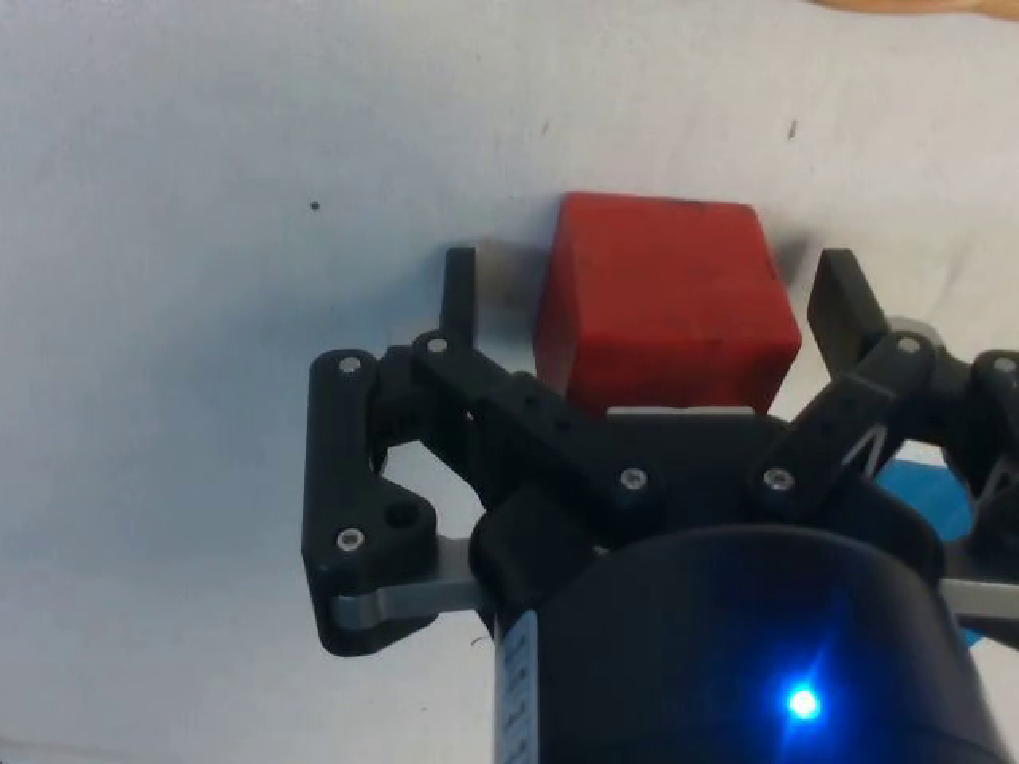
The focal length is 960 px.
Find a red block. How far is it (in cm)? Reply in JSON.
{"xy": [661, 317], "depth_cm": 20.8}
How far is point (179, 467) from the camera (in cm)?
30.6
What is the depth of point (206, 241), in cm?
24.1
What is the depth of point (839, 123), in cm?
22.7
